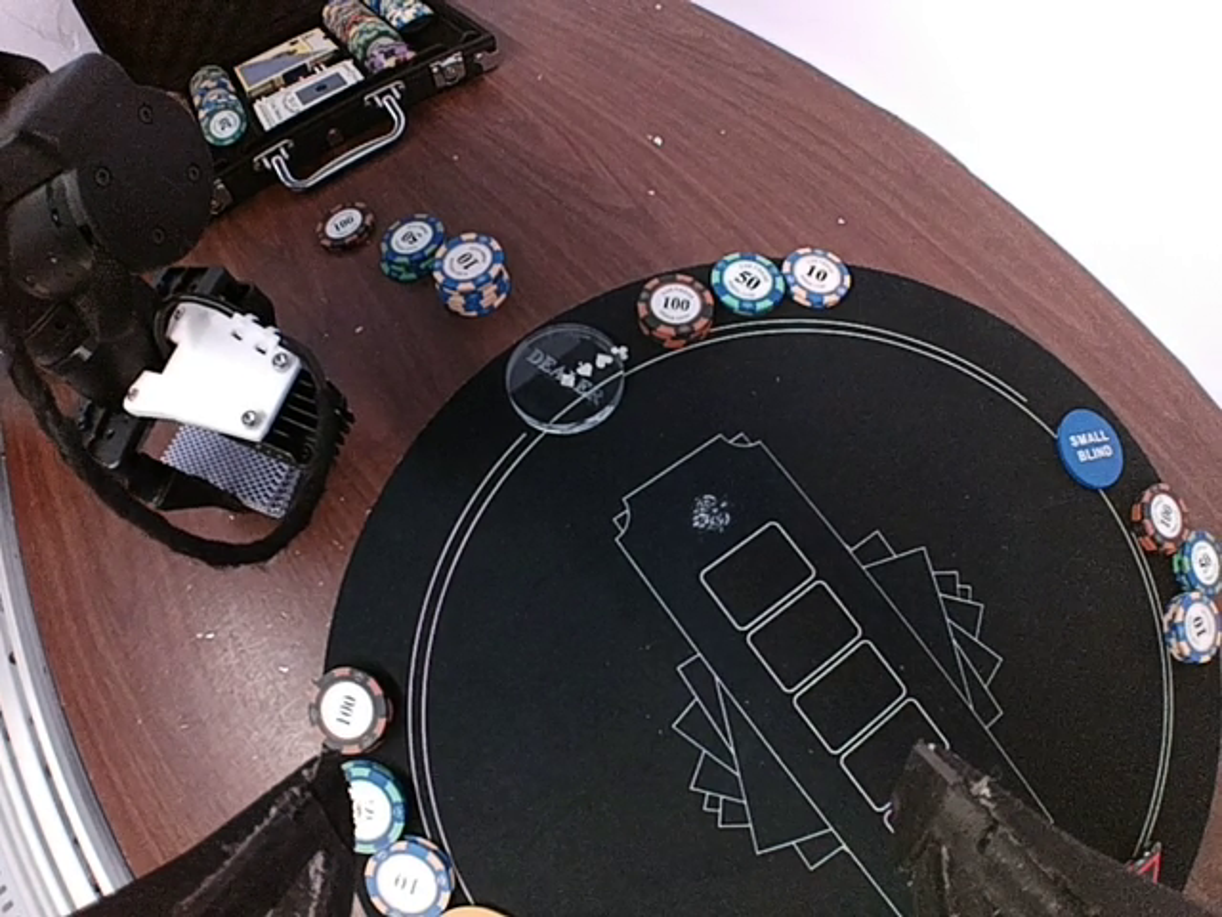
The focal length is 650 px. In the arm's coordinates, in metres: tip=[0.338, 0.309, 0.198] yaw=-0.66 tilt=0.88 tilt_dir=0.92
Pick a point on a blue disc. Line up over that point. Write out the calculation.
Blue disc: at (1089, 440)
Where the gripper would land: (638, 770)
Error right in the picture ≈ 0.264 m
Error up in the picture ≈ 0.147 m
Picture right, in the arm's axes = (cos(yaw), sin(yaw)) = (cos(-0.66), sin(-0.66)) = (0.790, -0.613)
Picture up, in the arm's axes = (-sin(yaw), cos(yaw)) = (0.613, 0.790)
Move = error right × picture right + error up × picture up = 0.264 × (0.790, -0.613) + 0.147 × (0.613, 0.790) = (0.299, -0.046) m
New position = tip + move = (0.338, 0.309) + (0.299, -0.046) = (0.637, 0.263) m
Distance to move = √(0.299² + (-0.046)²) = 0.303 m
Lined up already (within 0.02 m)? 0.303 ≥ 0.02, so no
